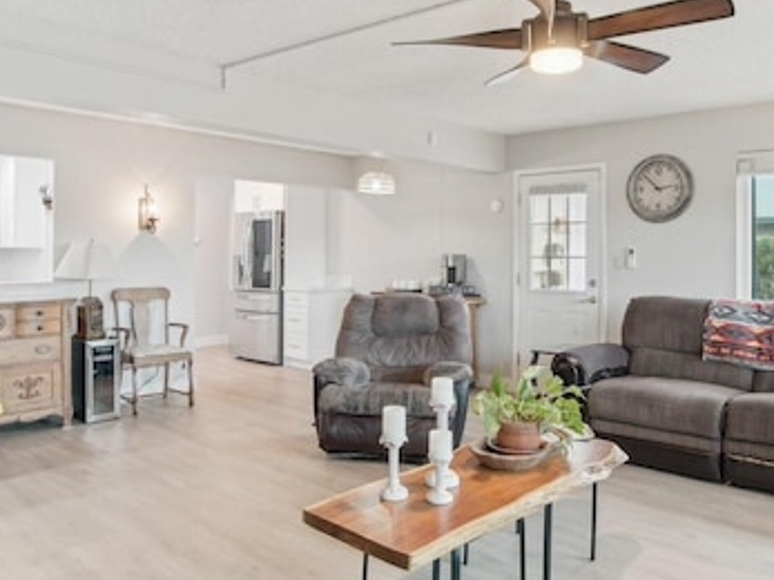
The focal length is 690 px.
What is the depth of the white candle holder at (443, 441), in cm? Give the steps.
Edge pixels: (444, 403), (444, 488)
Physical span: about 31.5 cm
Span in pixels = 488 - 403 = 85 px
Distance = focal length * physical span / span in pixels = 690 * 31.5 / 85 = 255.7 cm
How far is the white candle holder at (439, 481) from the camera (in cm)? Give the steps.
Edge pixels: (441, 462), (441, 506)
Physical span: about 15.3 cm
Span in pixels = 506 - 462 = 44 px
Distance = focal length * physical span / span in pixels = 690 * 15.3 / 44 = 239.9 cm
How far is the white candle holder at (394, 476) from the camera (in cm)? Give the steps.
Edge pixels: (400, 442), (393, 503)
Physical span: about 21.2 cm
Span in pixels = sqrt((400 - 393)^2 + (503 - 442)^2) = 61 px
Distance = focal length * physical span / span in pixels = 690 * 21.2 / 61 = 239.8 cm
